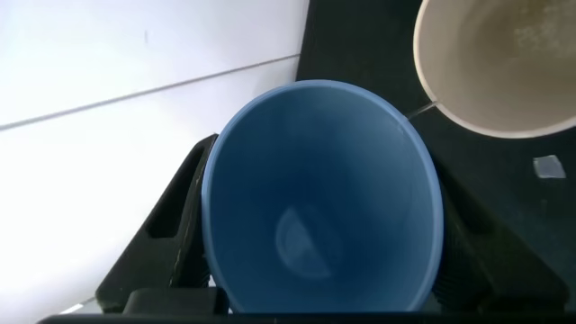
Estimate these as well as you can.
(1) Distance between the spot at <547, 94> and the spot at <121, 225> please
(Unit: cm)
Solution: 55.0 cm
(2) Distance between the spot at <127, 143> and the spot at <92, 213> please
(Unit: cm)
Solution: 14.0 cm
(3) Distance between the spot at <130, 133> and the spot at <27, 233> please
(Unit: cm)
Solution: 21.3 cm
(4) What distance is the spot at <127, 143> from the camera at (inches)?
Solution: 15.6 in
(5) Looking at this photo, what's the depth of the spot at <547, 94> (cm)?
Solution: 14.6 cm
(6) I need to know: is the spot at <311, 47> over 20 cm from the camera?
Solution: Yes
